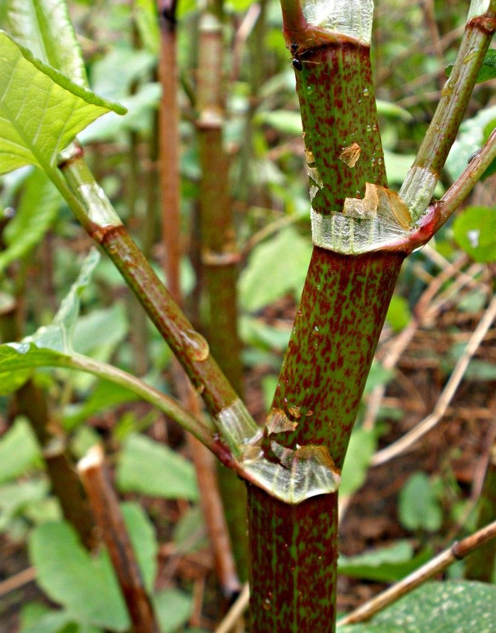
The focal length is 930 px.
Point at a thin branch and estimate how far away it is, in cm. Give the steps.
Location: (142, 279)
Opposite edges: (60, 155), (254, 423)
Span in pixels = sqrt((254 - 60)^2 + (423 - 155)^2) = 331 px
True span ≈ 9.3 cm
Distance from the camera = focal length * true span / span in pixels = 930 * 9.3 / 331 = 26.1 cm
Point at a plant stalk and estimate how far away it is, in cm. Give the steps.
Location: (219, 255)
Opposite edges: (208, 11), (242, 577)
Span in pixels = sqrt((242 - 208)^2 + (577 - 11)^2) = 567 px
True span ≈ 33.3 cm
Distance from the camera = focal length * true span / span in pixels = 930 * 33.3 / 567 = 54.6 cm
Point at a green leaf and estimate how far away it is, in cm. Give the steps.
Location: (67, 312)
Opposite edges: (48, 347), (97, 251)
Span in pixels = sqrt((97 - 48)^2 + (347 - 251)^2) = 108 px
True span ≈ 3.3 cm
Distance from the camera = focal length * true span / span in pixels = 930 * 3.3 / 108 = 28.4 cm
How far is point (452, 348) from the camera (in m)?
0.767
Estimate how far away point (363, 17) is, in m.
0.228
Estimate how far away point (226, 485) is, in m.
0.572
